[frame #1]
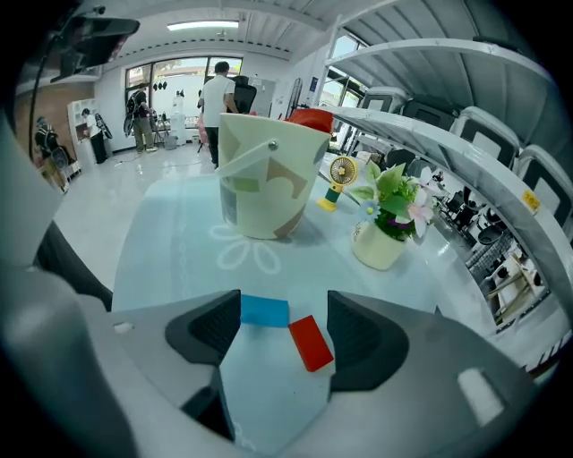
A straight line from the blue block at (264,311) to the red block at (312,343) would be 2.6 inches long.
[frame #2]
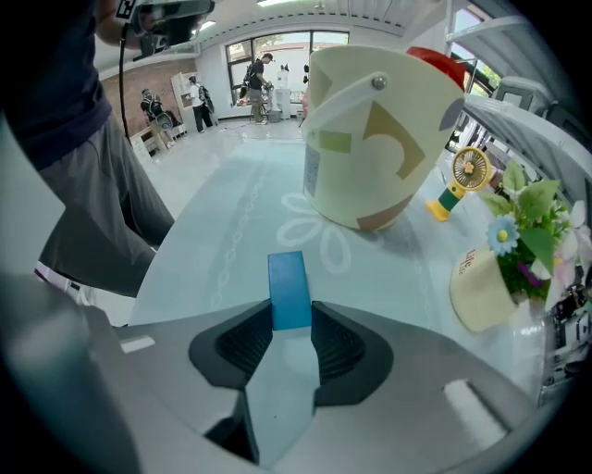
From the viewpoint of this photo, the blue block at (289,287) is 4.3 inches away.
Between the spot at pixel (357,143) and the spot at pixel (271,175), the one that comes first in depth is the spot at pixel (357,143).
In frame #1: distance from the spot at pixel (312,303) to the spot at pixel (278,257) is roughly 3.6 inches
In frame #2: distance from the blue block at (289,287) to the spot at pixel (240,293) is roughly 2.4 inches
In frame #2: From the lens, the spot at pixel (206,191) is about 8.9 inches away.
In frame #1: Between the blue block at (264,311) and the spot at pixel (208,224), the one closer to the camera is the blue block at (264,311).
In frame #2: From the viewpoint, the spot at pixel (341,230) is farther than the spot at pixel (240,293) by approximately 2.0 inches.
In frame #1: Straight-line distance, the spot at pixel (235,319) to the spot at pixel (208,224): 8.1 inches.
